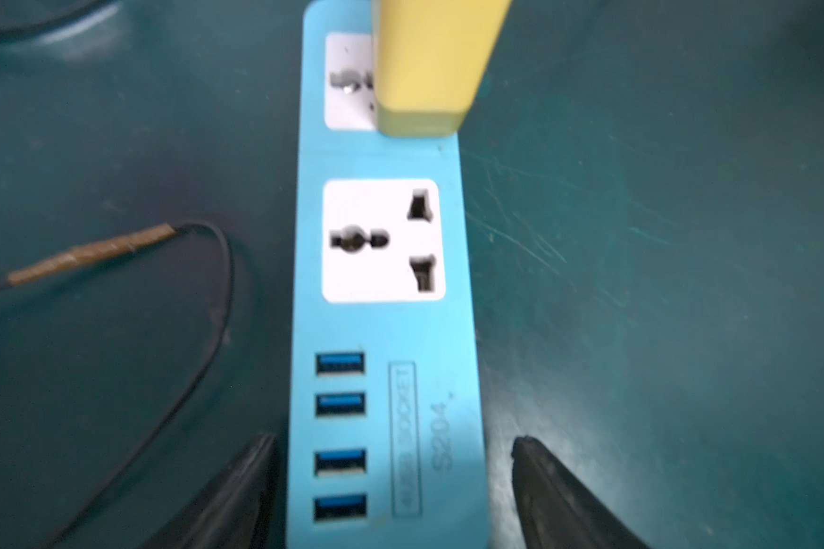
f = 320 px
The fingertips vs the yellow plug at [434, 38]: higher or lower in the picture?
lower

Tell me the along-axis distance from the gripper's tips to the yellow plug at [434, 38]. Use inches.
roughly 0.7 in

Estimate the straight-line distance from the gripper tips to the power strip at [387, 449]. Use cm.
roughly 2.2 cm

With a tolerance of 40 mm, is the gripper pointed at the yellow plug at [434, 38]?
no

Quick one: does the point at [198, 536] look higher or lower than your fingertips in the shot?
lower

